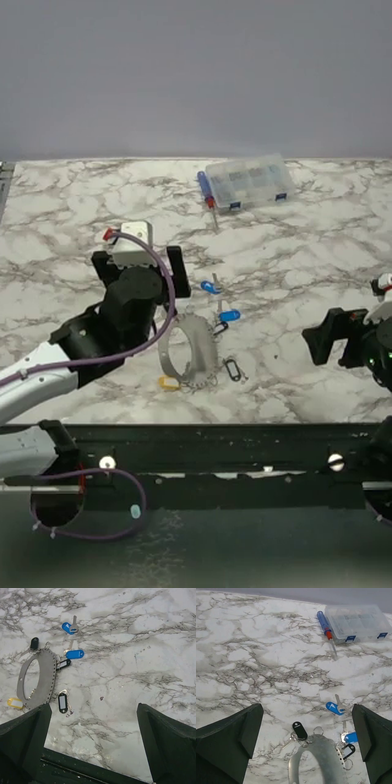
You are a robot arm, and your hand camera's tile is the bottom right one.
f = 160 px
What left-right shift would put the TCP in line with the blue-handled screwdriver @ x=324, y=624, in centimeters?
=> Right: 3.9 cm
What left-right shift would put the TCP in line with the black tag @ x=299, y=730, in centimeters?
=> Left: 2.6 cm
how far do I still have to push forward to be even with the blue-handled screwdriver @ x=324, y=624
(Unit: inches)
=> 15.9 in
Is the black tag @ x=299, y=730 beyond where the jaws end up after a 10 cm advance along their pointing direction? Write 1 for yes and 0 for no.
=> 0
